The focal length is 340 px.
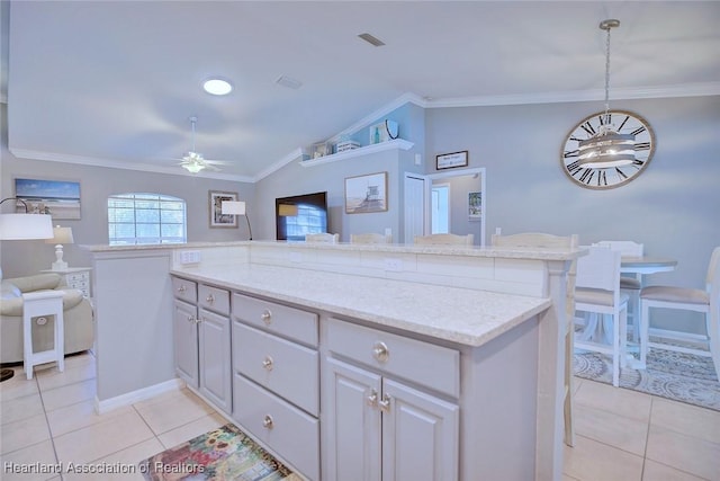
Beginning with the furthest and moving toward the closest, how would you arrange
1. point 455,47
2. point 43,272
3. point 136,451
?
point 43,272 → point 455,47 → point 136,451

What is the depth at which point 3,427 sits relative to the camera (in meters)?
1.95

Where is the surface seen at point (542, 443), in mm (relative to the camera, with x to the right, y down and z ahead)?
(696, 771, 1296)

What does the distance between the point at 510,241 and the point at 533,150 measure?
8.30 feet

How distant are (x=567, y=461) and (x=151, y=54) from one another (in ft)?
15.1

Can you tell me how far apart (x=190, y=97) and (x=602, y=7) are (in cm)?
421

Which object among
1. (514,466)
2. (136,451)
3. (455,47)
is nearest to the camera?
(514,466)

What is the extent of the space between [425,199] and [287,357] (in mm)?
4036

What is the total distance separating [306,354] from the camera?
4.38 feet

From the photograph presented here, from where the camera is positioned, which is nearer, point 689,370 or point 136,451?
point 136,451

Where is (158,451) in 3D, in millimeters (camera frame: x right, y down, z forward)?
(-1035, 1078, 1743)

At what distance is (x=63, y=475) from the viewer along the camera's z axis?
1.58 meters

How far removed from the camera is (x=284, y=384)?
145cm

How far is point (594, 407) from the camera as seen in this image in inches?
83.9

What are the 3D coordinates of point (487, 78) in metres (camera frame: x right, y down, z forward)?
(1.41, -1.78, 3.75)

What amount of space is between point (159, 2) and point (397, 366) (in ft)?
11.0

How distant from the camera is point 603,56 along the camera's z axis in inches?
118

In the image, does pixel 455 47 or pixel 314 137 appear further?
pixel 314 137

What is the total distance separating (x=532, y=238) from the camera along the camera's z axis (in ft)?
6.79

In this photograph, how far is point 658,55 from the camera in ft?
9.43

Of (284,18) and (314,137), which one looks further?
(314,137)

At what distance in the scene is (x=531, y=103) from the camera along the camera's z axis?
4.14 m

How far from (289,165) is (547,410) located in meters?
5.97
